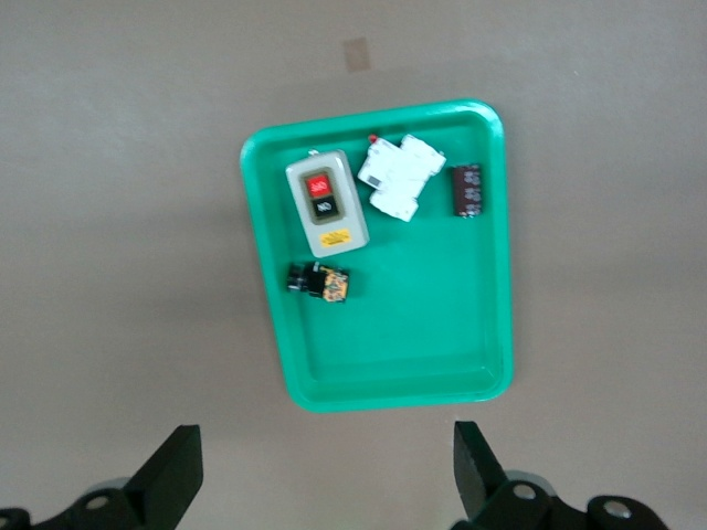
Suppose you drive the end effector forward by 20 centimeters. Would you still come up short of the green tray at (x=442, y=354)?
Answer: Yes
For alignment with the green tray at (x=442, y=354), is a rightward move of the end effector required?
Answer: Yes
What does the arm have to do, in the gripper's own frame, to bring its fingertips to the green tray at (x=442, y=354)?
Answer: 11.2 centimeters to the right, 7.0 centimeters down and 34.5 centimeters forward
